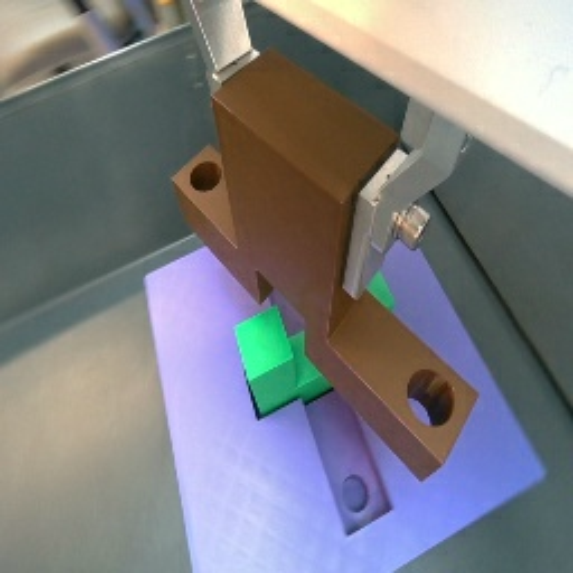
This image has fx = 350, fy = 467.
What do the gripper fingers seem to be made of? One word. Metal
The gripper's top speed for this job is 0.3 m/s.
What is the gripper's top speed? The gripper's top speed is 0.3 m/s.
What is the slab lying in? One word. Bin
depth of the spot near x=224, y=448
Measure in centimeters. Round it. 25 cm
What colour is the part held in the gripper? The held part is brown.
